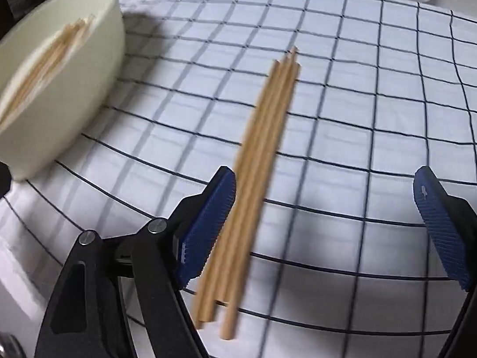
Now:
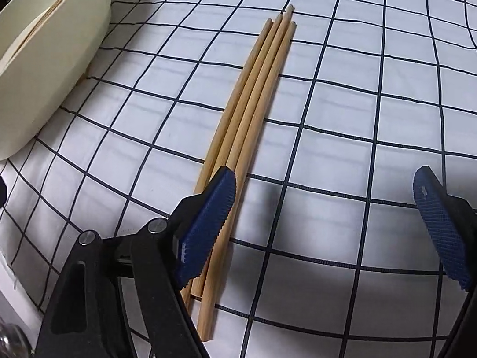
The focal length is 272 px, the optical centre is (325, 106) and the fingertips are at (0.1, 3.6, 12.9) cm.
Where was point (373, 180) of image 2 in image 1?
[368, 203]
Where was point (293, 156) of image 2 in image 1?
[302, 185]
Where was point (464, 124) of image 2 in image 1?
[448, 154]
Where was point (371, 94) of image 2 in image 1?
[366, 130]
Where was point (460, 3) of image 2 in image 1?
[447, 39]
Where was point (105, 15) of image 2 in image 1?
[121, 45]
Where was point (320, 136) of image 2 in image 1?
[323, 167]
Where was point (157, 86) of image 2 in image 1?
[176, 120]
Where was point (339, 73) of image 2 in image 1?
[339, 111]
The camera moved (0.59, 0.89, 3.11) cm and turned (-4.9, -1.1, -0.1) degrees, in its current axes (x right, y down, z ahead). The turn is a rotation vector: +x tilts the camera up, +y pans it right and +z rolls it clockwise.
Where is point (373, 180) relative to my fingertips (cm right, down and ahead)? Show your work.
Match in image 1: (368, 203)
Lens distortion: small
With the camera's turn undone = (368, 203) rotated by (4.9, 1.1, 0.1) degrees = (372, 178)
Disparity in y = 178 - 180 = -2 px, too small to triangulate
Depth: about 15.3 cm
Right of the camera: about 2.8 cm
Down from the camera: about 4.3 cm
From the fingertips = (right, down, depth) - fingertips = (2.8, 4.3, 15.3) - (0.1, 3.6, 12.9) = (2.7, 0.7, 2.4) cm
Between the fingers? no
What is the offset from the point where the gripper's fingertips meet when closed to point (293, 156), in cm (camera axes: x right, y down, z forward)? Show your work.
Match in image 1: (302, 185)
Lens distortion: too large to triangulate
Depth: about 15.7 cm
Right of the camera = (x - centre x) * depth / focal length = (293 - 325) * 15.7 / 272 = -1.8 cm
Down from the camera = (y - centre y) * depth / focal length = (156 - 106) * 15.7 / 272 = 2.9 cm
From the fingertips = (right, down, depth) - fingertips = (-1.8, 2.9, 15.7) - (0.1, 3.6, 12.9) = (-1.9, -0.7, 2.8) cm
Between the fingers? no
